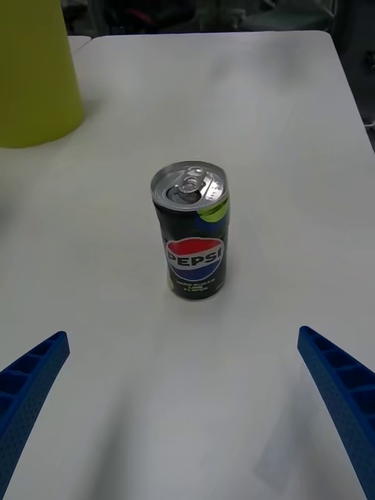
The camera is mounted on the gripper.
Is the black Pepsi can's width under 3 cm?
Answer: no
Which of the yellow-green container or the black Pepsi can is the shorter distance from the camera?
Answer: It's the black Pepsi can.
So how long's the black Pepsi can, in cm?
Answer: That's around 11.1 cm.
